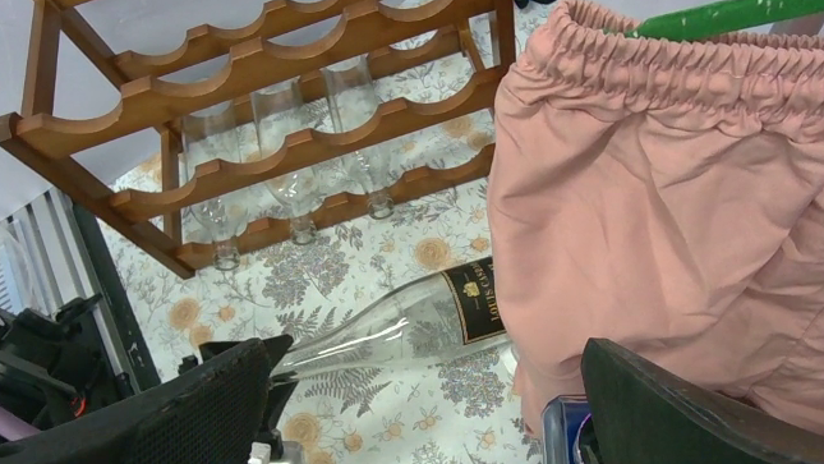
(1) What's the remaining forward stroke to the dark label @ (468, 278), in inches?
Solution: ~9.5 in
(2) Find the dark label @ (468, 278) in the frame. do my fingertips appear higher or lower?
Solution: lower
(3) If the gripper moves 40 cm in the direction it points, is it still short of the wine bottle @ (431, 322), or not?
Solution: nope
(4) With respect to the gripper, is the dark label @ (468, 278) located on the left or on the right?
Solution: right
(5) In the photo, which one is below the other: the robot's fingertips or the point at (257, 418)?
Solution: the point at (257, 418)
